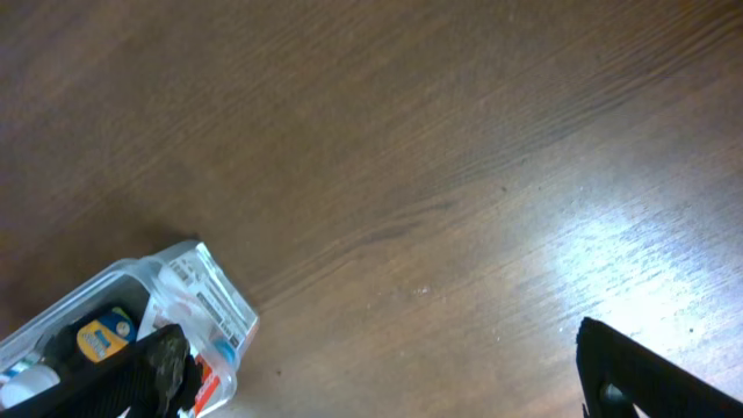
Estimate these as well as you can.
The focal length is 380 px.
The off-center distance of the container near x=171, y=288 from the gripper centerline is 5.8 inches to the left.
The camera is separated from the container near x=171, y=288 by 11.0 inches.
